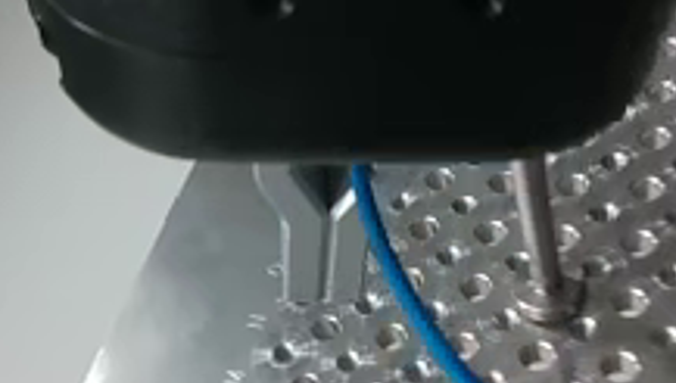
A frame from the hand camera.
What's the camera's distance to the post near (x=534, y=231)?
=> 24.1 centimeters, roughly.
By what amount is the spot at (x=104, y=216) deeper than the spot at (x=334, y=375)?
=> Around 114.2 centimeters, I think.
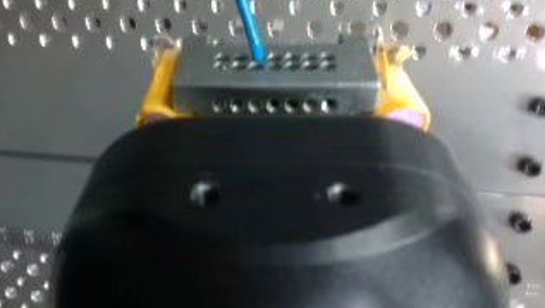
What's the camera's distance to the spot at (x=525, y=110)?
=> 25.7 centimeters, roughly.
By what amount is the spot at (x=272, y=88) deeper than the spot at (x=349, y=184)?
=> Around 3.9 centimeters, I think.
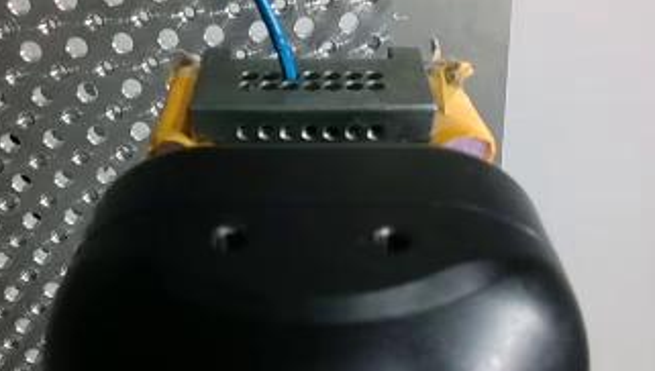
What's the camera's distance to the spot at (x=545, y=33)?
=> 56.0 centimeters, roughly.
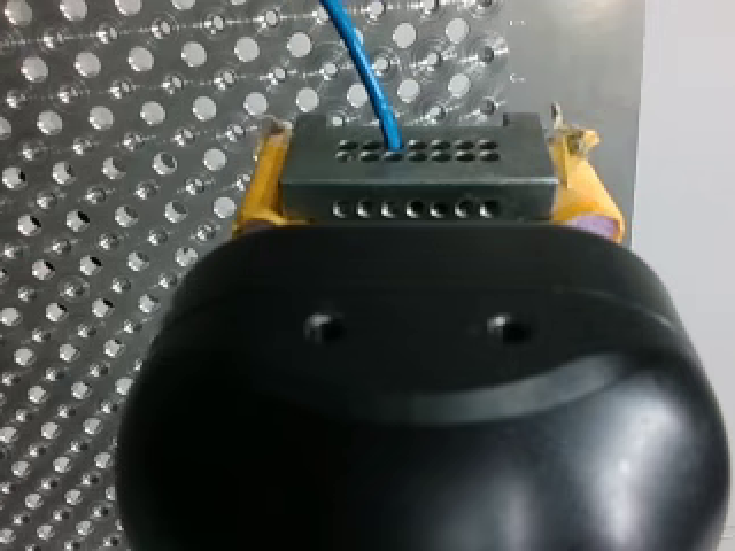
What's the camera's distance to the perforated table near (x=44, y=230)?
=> 29.6 centimeters, roughly.
